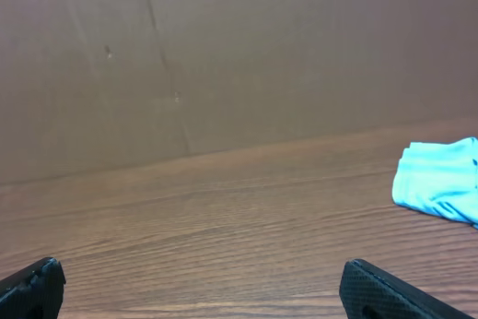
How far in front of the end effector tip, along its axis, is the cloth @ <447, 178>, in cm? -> 27
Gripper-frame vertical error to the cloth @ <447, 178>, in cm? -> down: 11
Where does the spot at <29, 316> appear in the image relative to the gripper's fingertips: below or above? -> below
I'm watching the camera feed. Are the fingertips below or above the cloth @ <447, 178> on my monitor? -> below
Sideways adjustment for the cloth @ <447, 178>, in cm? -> right: 32
